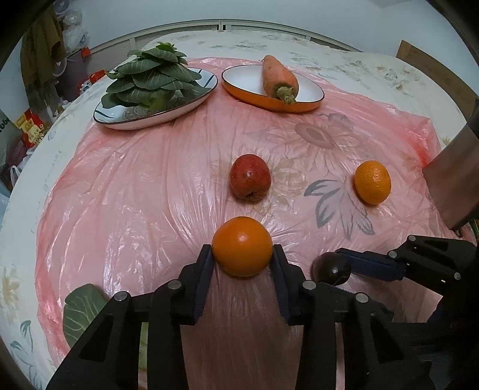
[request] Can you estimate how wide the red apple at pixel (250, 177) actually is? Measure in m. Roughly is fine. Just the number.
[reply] 0.03
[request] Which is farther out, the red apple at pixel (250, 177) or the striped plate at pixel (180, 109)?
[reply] striped plate
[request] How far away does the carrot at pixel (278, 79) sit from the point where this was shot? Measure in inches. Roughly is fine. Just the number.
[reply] 8
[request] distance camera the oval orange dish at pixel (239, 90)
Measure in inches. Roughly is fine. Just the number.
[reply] 8
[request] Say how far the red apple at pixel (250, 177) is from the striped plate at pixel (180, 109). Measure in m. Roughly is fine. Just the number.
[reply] 0.13
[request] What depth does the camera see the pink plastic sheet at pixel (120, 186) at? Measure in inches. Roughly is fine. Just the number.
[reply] 5
